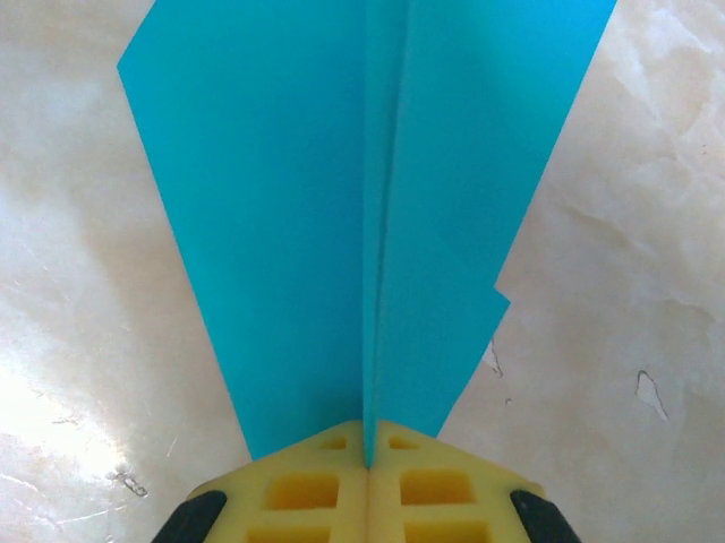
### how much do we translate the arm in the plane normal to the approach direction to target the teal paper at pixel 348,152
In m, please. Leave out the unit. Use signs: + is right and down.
(-0.004, -0.053)

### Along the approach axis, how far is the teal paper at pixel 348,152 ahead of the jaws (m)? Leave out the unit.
0.038

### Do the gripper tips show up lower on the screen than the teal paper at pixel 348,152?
yes

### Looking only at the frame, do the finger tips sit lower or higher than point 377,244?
lower

